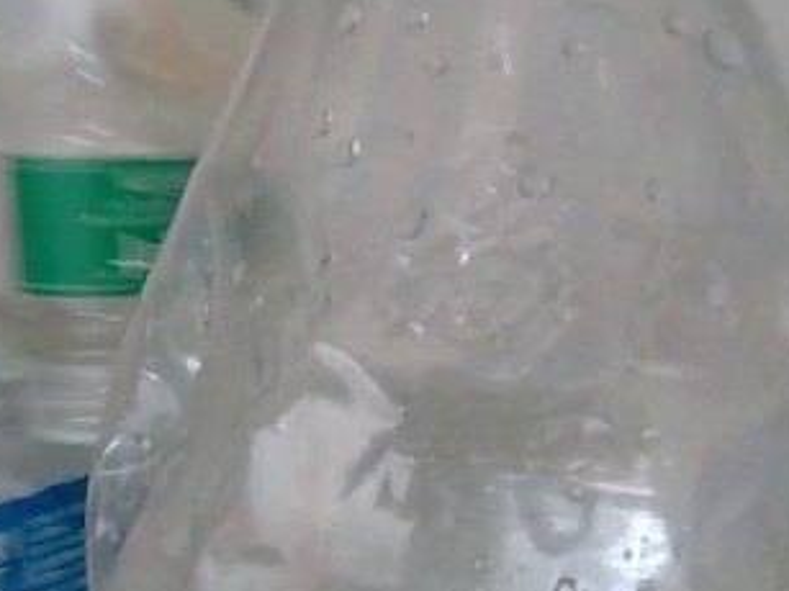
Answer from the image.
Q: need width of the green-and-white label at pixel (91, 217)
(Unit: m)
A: 0.029 m
